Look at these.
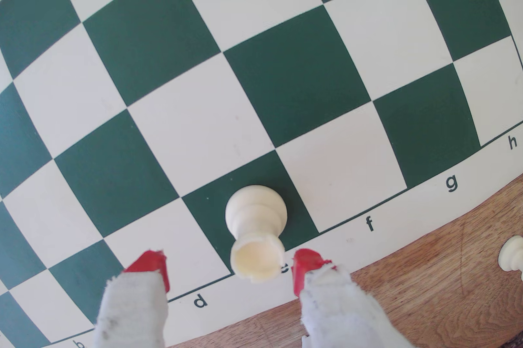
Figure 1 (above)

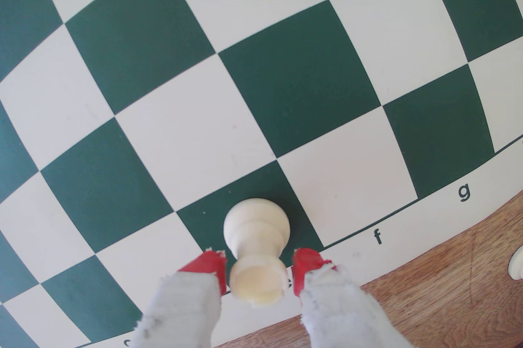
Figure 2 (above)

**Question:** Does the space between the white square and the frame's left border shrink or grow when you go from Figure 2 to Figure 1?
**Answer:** shrink

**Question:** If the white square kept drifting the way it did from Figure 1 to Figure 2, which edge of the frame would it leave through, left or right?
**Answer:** right

